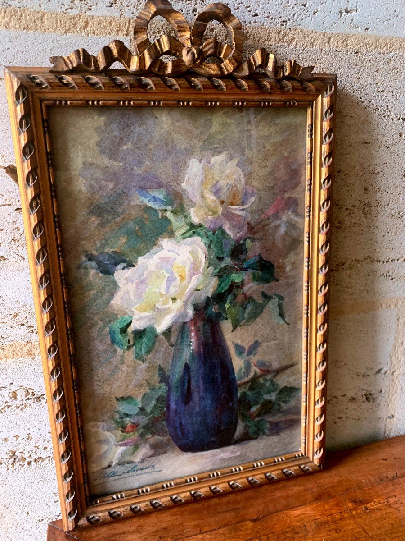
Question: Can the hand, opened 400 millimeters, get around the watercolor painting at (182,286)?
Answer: yep

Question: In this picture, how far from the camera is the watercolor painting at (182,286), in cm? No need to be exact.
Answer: Around 57 centimeters.

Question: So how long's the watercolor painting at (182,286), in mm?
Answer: 380 millimeters, roughly.

